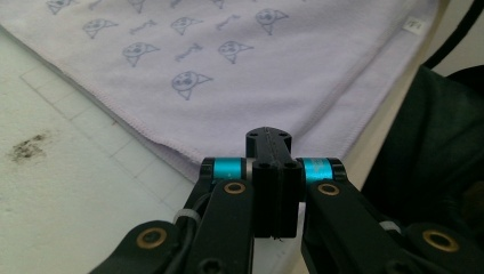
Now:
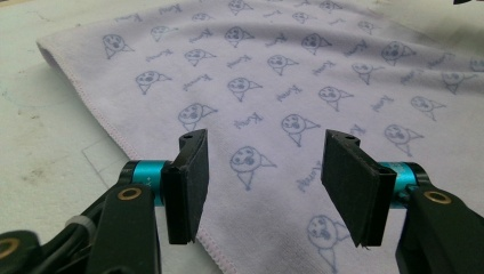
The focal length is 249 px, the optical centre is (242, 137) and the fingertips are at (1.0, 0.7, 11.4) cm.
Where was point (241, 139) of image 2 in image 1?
[182, 66]
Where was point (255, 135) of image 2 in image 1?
[194, 61]
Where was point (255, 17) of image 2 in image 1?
out of view
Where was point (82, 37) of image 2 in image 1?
out of view
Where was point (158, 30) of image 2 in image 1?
out of view
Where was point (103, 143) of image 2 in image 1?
[39, 69]
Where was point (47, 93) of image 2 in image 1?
out of view
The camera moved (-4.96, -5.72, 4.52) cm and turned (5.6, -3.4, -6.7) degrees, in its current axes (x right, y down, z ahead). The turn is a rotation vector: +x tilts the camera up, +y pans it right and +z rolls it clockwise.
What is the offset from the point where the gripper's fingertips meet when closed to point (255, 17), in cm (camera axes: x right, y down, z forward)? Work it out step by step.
In image 1: out of view, so can't triangulate
Depth: about 31.2 cm
Right of the camera = (x - centre x) * depth / focal length = (255 - 242) * 31.2 / 249 = 1.6 cm
Down from the camera = (y - centre y) * depth / focal length = (17 - 137) * 31.2 / 249 = -15.0 cm
From the fingertips = (right, down, depth) - fingertips = (1.6, -15.0, 31.2) - (1.0, 0.7, 11.4) = (0.6, -15.7, 19.8) cm
If I closed now, would that point be between the fingertips? no
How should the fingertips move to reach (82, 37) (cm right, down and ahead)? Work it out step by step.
In image 1: out of view, so can't triangulate
Depth: about 23.0 cm
Right of the camera: about -14.9 cm
Down from the camera: about -9.4 cm
From the fingertips = (right, down, depth) - fingertips = (-14.9, -9.4, 23.0) - (1.0, 0.7, 11.4) = (-15.9, -10.1, 11.6) cm
If I closed now, would that point be between the fingertips? no
